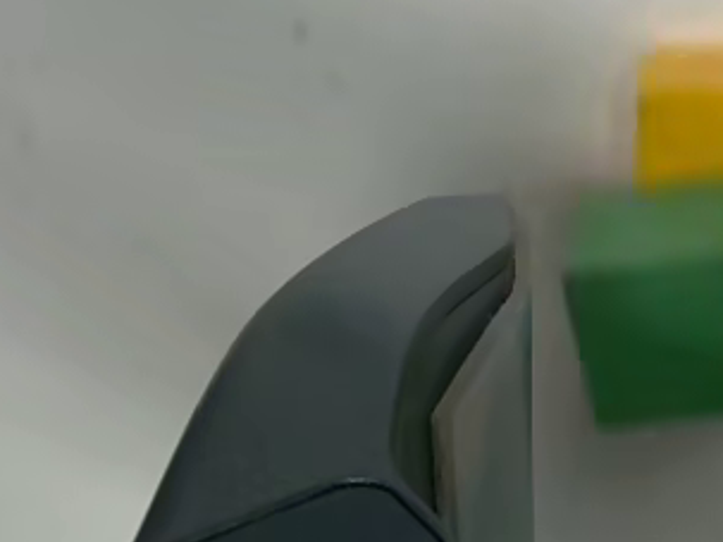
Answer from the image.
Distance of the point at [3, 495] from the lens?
381 millimetres.
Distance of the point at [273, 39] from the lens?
267 millimetres.
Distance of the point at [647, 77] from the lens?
230 millimetres.
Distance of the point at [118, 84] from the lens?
286 millimetres.
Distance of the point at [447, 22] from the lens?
252 millimetres.
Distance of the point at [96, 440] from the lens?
355 millimetres.
